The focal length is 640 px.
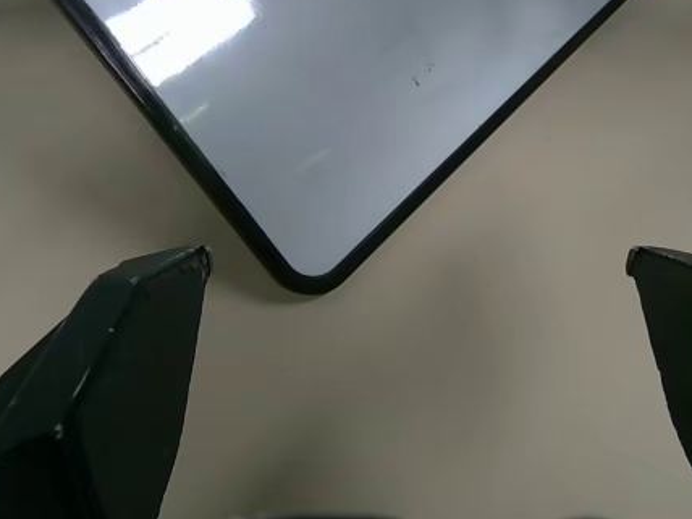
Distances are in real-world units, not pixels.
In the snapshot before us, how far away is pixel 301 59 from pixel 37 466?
0.114 m

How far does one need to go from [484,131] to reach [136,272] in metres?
0.124

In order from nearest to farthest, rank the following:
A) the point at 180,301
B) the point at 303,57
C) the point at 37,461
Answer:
the point at 37,461
the point at 180,301
the point at 303,57

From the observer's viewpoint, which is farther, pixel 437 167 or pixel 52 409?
pixel 437 167

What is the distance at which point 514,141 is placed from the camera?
0.197 meters

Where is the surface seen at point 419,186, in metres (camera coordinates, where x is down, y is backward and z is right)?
(-0.020, -0.171, 0.020)

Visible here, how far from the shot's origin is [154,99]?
5.35 inches

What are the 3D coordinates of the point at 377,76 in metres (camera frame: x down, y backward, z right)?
(-0.047, -0.162, 0.008)

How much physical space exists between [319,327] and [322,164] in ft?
0.130

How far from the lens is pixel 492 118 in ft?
0.596

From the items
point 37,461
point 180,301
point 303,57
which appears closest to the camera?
point 37,461

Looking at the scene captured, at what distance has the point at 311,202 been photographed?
0.506 ft

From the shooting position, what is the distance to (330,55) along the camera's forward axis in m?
0.155

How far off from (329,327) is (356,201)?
0.032m

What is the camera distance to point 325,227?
0.514ft

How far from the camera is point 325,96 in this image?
0.155 meters

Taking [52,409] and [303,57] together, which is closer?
[52,409]

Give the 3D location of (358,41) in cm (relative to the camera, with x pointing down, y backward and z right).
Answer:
(-5.5, -15.9, 0.3)

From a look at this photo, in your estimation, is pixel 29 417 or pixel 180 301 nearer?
pixel 29 417

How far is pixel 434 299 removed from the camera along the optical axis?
166 mm

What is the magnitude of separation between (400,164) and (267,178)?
0.124 ft

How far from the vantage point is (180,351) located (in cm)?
9.0

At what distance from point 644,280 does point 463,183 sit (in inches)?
3.60
